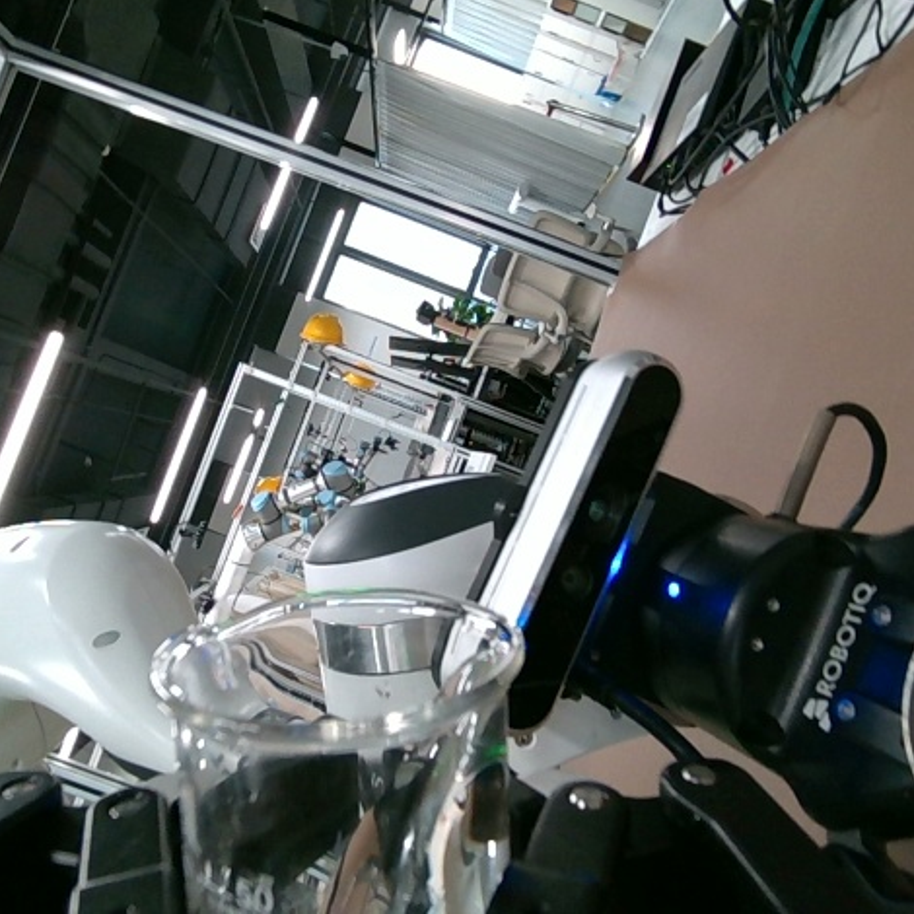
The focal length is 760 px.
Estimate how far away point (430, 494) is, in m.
0.237
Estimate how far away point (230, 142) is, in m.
1.316
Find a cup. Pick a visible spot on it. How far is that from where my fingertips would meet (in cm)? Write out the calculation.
Where the fingertips would meet: pixel (374, 724), depth ≈ 16.4 cm
Cup: pixel (288, 695), depth ≈ 13.2 cm
Ahead = object depth − fingertip depth = 13.2 − 16.4 = -3.2 cm
Right of the fingertips ≈ -1.3 cm
Down from the fingertips ≈ -1.7 cm
Straight-line distance = √(ahead² + right² + down²) = √((-3.2)² + (-1.3)² + (-1.7)²) = 3.8 cm
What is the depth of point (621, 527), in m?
0.177
